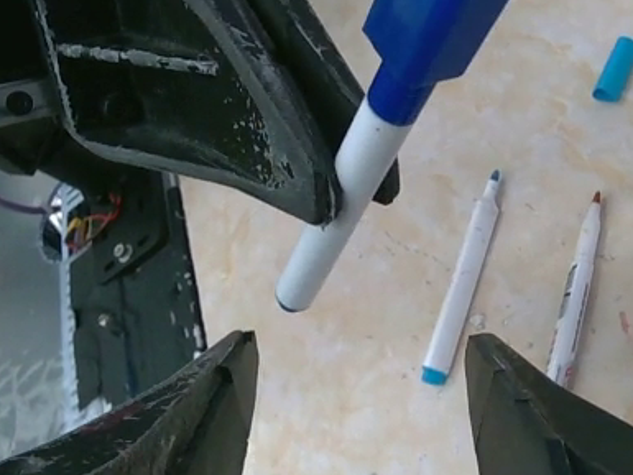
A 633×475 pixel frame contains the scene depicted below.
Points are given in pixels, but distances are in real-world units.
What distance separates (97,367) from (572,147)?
1.124 feet

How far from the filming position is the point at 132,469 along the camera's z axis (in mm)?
77

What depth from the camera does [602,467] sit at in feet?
0.232

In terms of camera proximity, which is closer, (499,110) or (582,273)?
(582,273)

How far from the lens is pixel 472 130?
34.8 centimetres

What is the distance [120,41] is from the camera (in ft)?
0.492

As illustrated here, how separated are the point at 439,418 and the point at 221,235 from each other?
0.209 m

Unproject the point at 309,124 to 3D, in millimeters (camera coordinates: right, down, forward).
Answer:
(-1, -20, 115)

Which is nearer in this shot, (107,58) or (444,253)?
(107,58)

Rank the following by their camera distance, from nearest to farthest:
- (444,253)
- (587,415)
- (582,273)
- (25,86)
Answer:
(587,415) → (25,86) → (582,273) → (444,253)

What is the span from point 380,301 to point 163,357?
6.42 inches

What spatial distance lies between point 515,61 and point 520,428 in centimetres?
29.3

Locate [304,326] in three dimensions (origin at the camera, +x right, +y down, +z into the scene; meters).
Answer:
(-0.006, 0.051, 0.368)

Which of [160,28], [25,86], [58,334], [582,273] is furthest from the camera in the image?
[58,334]

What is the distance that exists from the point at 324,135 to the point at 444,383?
20.9 centimetres

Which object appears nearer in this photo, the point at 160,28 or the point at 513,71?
the point at 160,28

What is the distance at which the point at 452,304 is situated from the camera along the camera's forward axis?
11.94 inches

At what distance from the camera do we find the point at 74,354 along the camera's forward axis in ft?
1.579

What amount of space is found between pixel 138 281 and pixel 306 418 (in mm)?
187

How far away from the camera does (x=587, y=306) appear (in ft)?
0.892

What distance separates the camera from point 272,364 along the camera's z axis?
37.2cm

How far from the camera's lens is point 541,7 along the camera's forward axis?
13.79 inches

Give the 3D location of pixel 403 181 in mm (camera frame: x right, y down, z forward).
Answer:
(50, -32, 364)
